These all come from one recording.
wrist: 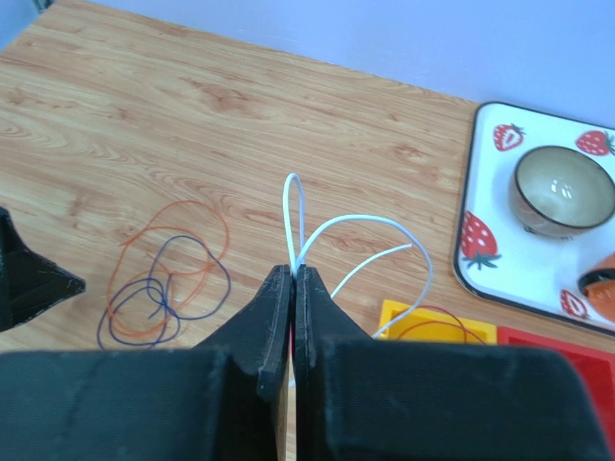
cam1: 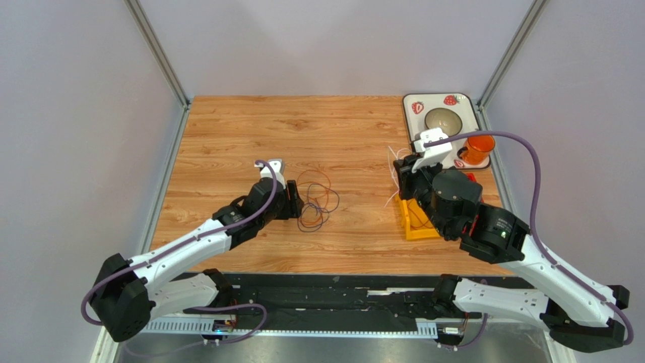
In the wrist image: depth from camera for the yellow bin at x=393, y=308 ~43.7 centimetres
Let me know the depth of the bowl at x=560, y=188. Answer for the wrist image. ~58.2 centimetres
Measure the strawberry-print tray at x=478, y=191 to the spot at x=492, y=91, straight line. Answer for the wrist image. ~19.5 centimetres
